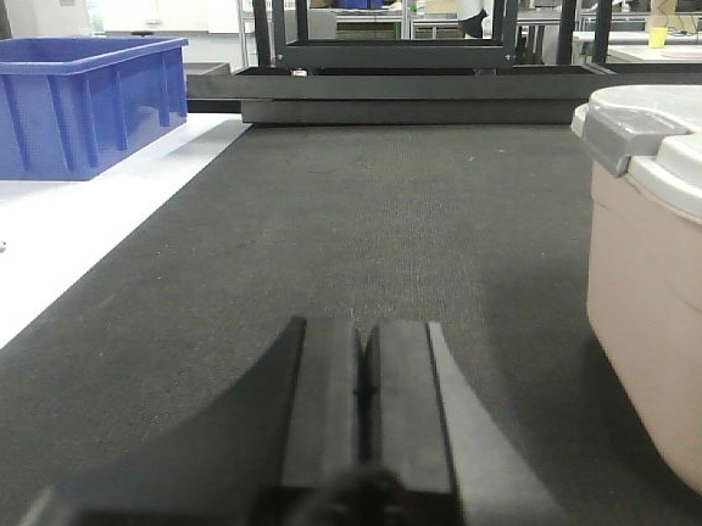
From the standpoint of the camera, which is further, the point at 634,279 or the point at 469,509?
the point at 634,279

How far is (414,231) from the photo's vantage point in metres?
0.595

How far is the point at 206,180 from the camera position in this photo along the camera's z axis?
2.609ft

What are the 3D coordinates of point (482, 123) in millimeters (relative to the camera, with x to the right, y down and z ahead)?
(223, -238, 1015)

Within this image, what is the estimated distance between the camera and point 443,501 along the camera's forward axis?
2.76 inches

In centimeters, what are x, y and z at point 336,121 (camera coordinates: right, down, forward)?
(-2.4, -24.6, 103.0)

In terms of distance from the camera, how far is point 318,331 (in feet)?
0.348

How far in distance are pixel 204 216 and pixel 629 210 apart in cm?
46.7

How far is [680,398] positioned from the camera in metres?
0.272

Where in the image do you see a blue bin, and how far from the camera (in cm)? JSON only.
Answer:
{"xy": [78, 102], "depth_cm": 82.4}

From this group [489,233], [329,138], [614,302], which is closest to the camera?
[614,302]

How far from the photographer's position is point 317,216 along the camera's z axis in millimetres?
644

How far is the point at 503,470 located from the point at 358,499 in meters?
0.018

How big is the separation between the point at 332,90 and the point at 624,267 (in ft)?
2.504

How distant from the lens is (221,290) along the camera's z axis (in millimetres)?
490

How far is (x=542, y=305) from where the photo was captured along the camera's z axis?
45.5cm

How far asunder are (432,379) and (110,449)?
280 mm

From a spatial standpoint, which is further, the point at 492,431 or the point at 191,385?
the point at 191,385
